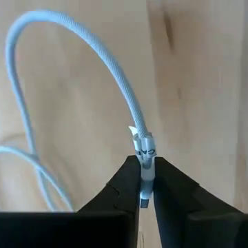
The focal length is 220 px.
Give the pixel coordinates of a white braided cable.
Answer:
(84, 33)

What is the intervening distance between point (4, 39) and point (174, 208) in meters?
0.130

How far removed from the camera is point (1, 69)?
14.0cm

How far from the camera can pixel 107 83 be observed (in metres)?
0.132

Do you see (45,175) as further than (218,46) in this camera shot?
Yes

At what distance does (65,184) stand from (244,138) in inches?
5.22

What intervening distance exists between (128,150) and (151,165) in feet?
0.197

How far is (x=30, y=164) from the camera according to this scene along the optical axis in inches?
6.80

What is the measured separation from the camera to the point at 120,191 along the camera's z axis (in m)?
0.068

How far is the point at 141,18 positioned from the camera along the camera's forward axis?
0.373 feet

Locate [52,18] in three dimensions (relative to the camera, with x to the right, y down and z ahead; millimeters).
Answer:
(-36, -53, 113)

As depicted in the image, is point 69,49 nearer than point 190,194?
No

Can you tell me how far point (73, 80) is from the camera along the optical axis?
0.135 metres

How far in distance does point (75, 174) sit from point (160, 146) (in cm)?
7.0

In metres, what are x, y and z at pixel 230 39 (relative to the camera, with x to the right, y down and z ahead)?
(0.053, -0.043, 0.111)

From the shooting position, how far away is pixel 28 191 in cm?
18.8

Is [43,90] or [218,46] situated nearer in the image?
[218,46]

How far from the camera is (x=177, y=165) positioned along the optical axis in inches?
5.95
